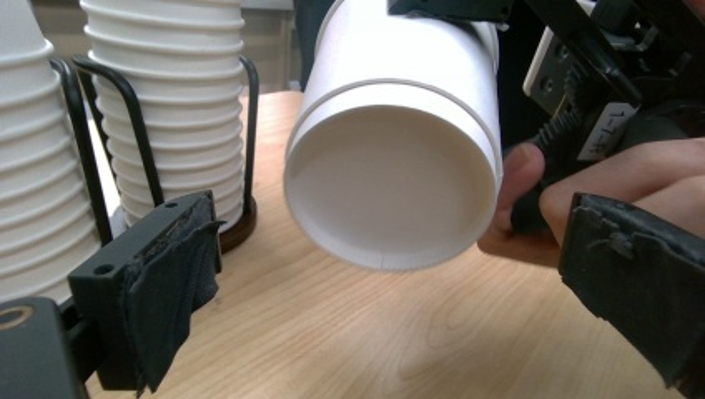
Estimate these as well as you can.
- Estimate depth: the spot at (x=185, y=167). I need it in centimeters.
- 22.7 cm
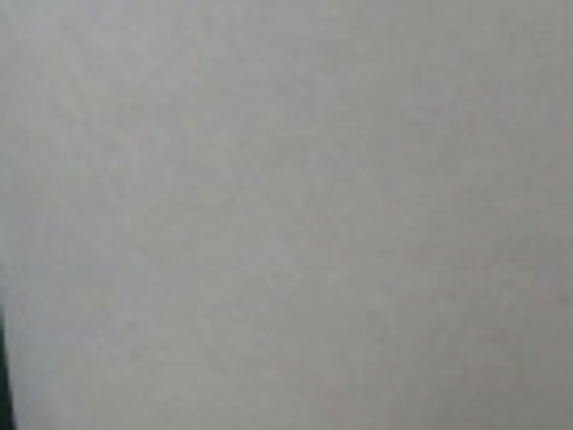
- Estimate depth: the spot at (x=436, y=179). I need it in centimeters.
- 4.8 cm
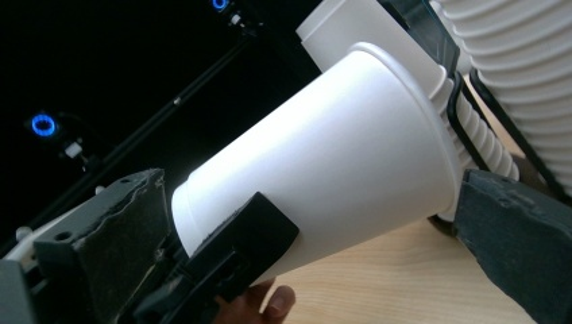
- Estimate depth: the spot at (x=184, y=89). I need it in centimeters.
- 120.4 cm
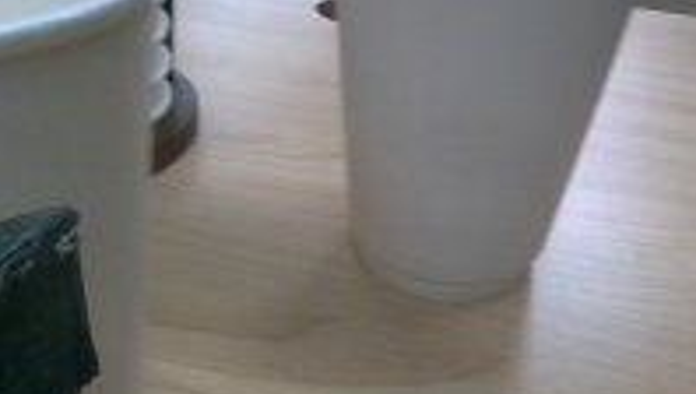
- Estimate depth: the spot at (x=384, y=339). I need it in centimeters.
- 21.3 cm
